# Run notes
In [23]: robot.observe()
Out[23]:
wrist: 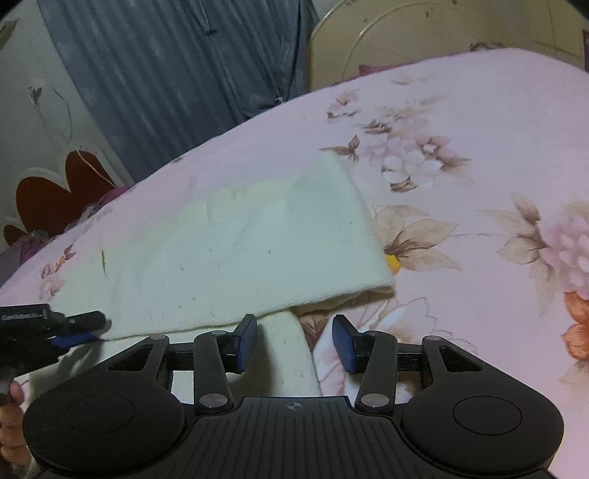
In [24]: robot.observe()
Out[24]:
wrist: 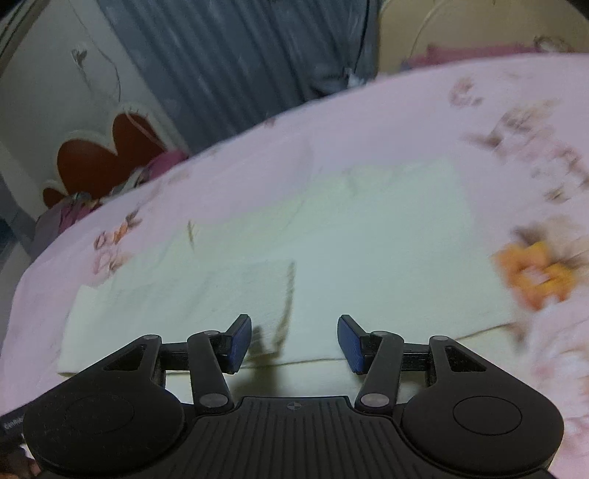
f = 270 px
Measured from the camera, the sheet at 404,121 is 28.5 cm away.
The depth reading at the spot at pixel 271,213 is 26.6 cm.
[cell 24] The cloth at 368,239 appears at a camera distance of 20.1 cm.
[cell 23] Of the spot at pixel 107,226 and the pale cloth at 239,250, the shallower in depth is the pale cloth at 239,250.
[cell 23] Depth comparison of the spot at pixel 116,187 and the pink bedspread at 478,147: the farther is the spot at pixel 116,187.
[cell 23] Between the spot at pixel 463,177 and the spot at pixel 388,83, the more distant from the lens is the spot at pixel 388,83.
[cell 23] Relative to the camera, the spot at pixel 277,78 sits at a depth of 123.2 cm.
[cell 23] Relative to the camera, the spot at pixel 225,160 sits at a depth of 36.1 cm.
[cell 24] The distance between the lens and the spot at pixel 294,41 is 104.3 cm.
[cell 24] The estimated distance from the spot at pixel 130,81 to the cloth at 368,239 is 169.8 cm.
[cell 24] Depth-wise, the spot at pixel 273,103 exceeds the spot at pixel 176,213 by 95.7 cm.
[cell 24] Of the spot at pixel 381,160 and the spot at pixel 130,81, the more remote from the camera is the spot at pixel 130,81.
